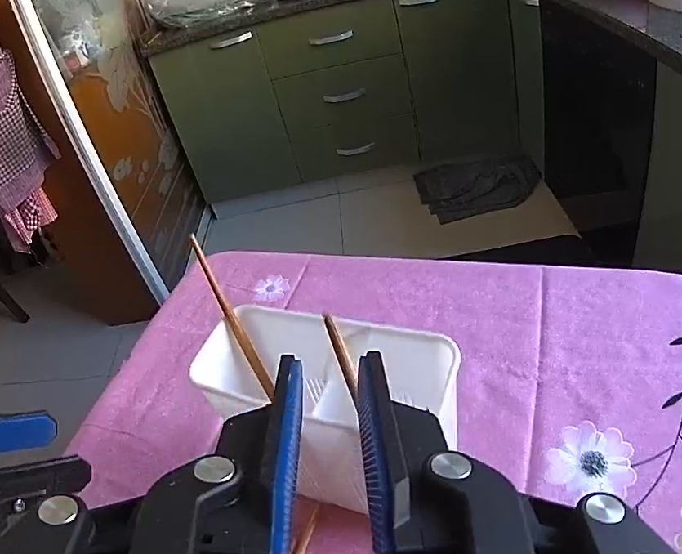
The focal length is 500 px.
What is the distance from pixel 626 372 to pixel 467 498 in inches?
15.21

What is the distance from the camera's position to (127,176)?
1.41 m

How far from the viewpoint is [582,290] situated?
458 millimetres

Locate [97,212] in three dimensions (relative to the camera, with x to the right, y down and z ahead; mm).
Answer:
(-701, -180, 1325)

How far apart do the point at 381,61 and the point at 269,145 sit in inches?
20.74

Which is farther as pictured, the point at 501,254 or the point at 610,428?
the point at 501,254

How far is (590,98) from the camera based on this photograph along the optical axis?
3.623 ft

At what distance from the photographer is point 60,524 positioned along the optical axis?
0.199 feet

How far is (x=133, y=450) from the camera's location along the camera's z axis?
42.9 cm

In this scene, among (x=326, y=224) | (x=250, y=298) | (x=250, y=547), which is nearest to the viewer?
(x=250, y=547)

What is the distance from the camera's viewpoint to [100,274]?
59.42 inches

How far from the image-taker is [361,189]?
6.584 ft

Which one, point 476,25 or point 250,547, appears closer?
point 250,547

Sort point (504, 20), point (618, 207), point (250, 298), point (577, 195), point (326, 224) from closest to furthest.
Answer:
point (250, 298)
point (618, 207)
point (577, 195)
point (504, 20)
point (326, 224)

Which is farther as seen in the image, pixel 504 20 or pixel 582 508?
pixel 504 20

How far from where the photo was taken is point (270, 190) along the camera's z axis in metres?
1.99

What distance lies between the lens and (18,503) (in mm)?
148

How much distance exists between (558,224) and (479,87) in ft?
1.86

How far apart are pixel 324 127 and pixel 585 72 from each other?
0.98 m

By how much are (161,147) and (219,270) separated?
1275 mm

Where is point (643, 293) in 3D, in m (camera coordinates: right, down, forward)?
(0.299, 0.020, 0.435)

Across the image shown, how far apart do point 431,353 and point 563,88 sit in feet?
4.24

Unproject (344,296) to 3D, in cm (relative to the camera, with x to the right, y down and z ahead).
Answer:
(0.3, 2.0, 53.0)
